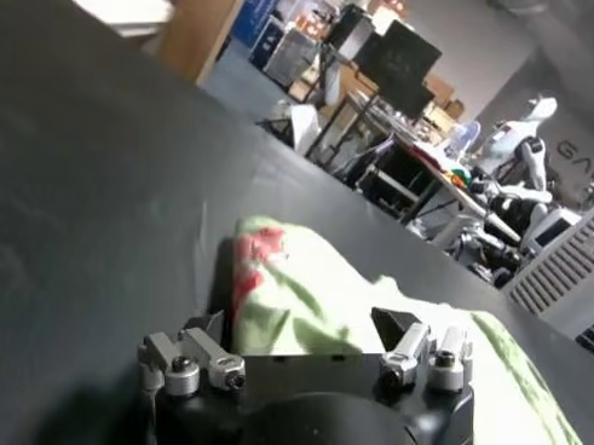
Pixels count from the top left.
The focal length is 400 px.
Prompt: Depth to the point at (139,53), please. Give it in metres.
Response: 0.51 m

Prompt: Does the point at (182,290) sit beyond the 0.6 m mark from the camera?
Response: no

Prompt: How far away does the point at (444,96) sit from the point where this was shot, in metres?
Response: 6.89 m

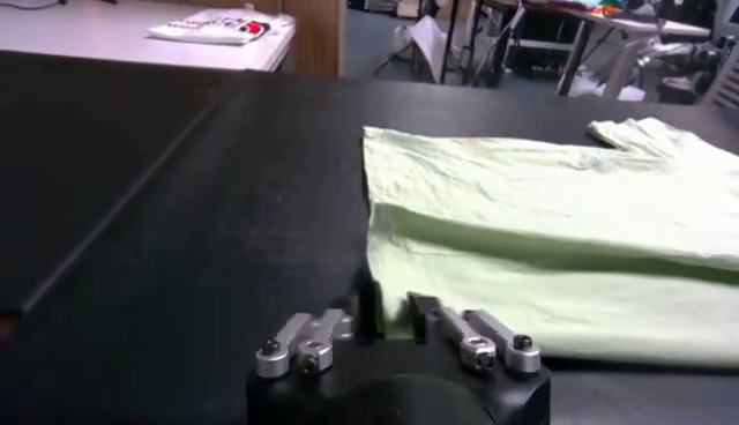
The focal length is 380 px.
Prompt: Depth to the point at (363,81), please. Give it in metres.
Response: 0.63 m

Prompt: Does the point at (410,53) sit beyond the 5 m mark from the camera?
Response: no

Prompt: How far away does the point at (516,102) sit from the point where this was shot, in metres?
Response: 0.62 m

